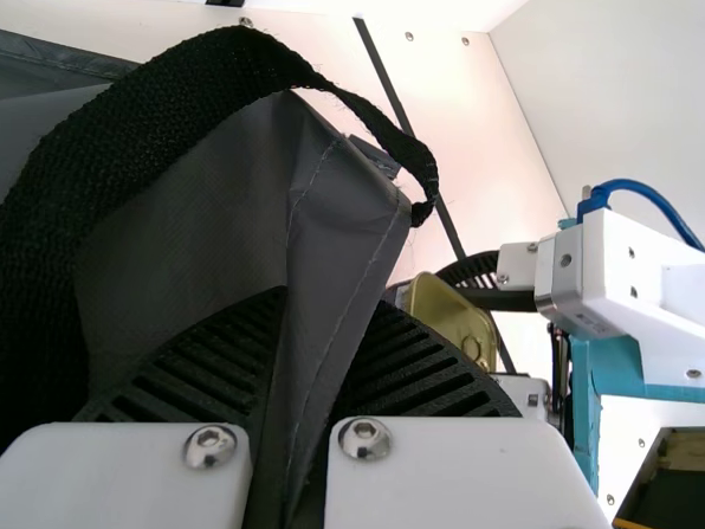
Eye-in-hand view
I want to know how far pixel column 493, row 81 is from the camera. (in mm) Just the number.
708
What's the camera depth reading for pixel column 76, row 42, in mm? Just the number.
339
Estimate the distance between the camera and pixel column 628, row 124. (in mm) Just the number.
641
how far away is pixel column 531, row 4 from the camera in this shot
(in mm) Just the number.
686
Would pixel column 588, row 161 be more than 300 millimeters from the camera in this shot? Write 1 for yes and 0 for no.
1
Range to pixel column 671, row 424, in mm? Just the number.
727
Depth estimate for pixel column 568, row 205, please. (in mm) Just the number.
733
